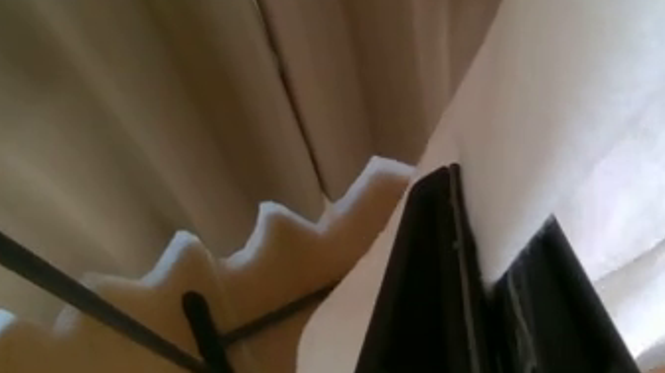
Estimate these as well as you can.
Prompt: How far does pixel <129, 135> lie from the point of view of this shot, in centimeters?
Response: 99.2 cm

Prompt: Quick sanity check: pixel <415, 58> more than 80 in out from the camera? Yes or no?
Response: no

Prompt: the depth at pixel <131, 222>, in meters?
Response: 1.230 m

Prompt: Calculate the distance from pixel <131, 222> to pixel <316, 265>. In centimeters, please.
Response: 36.1 cm

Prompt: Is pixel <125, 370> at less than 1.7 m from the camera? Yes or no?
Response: yes

